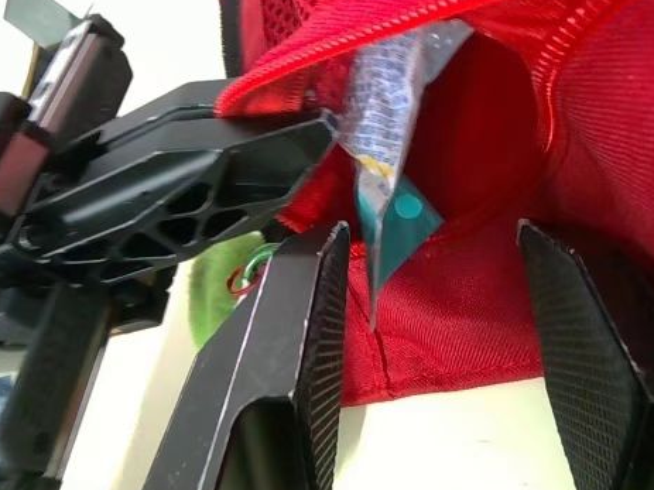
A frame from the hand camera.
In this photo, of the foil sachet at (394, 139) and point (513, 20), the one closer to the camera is point (513, 20).
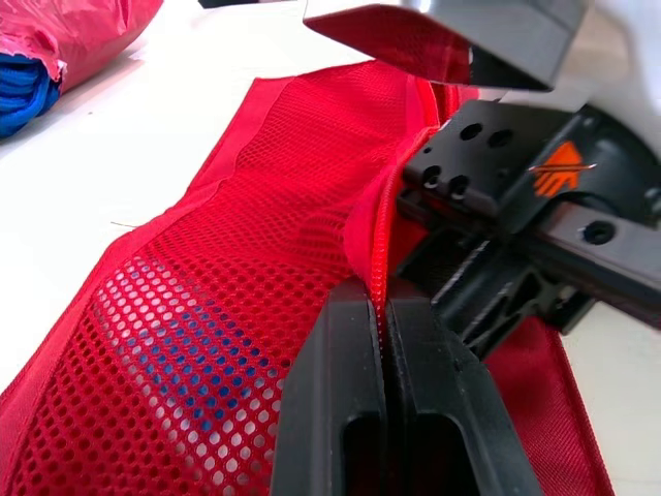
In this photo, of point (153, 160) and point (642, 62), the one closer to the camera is point (642, 62).
